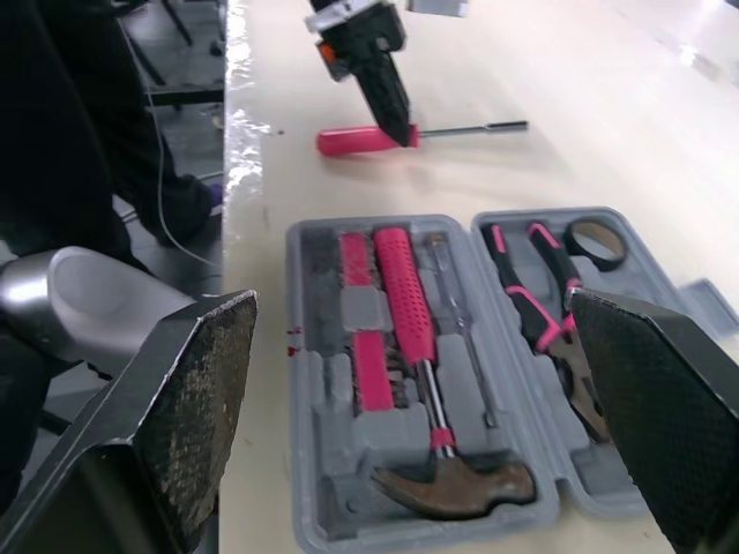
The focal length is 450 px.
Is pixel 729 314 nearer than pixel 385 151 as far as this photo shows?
Yes

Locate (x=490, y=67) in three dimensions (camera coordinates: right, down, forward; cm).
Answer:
(13.6, -23.6, 50.3)

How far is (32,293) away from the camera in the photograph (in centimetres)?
33.3

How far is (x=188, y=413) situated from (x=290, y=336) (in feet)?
0.601

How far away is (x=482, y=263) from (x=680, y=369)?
0.224 metres

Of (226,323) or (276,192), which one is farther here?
(276,192)

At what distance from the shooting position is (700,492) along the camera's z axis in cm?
6.2

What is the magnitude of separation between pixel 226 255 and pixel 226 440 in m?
0.244

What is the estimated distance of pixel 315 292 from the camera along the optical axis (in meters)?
0.277

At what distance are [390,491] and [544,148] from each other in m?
0.332

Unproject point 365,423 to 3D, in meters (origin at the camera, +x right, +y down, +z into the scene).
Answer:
(-0.002, 0.072, 0.222)

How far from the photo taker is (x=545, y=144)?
1.355 feet

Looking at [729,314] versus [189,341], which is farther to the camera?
[729,314]

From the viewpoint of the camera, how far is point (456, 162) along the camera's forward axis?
0.385 meters

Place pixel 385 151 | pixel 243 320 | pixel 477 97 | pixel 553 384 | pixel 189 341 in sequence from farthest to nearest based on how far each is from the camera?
pixel 477 97
pixel 385 151
pixel 553 384
pixel 243 320
pixel 189 341

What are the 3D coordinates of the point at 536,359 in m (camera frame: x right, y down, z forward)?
(0.091, 0.045, 0.245)

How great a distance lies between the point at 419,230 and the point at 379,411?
12.8 centimetres

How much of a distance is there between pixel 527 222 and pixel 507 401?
13.2 cm

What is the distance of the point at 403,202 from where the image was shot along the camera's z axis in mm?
348

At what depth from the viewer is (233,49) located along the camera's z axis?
1.640 feet

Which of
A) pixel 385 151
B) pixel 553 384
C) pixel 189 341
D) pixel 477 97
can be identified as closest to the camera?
pixel 189 341

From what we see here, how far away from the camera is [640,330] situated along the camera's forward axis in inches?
2.92

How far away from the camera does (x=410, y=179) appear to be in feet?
1.202
